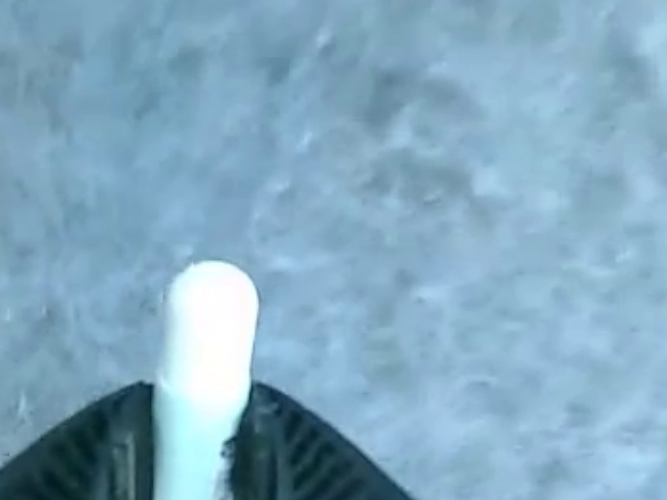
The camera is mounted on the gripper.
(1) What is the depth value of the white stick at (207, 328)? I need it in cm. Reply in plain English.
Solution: The camera sees the white stick at (207, 328) at a depth of 10.9 centimetres.
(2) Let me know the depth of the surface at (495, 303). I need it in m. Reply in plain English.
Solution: Along the camera's viewing axis, the surface at (495, 303) is 0.168 metres out.
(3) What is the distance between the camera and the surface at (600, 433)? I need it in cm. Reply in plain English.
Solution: The z-distance from the camera to the surface at (600, 433) is 17.9 centimetres.
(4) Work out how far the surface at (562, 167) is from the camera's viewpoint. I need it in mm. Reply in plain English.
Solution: In this image, the depth of the surface at (562, 167) is roughly 161 millimetres.
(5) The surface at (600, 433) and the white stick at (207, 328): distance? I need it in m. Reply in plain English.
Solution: Between the surface at (600, 433) and the white stick at (207, 328), the distance is 0.101 metres.
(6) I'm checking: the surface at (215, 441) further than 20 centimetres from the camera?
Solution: No
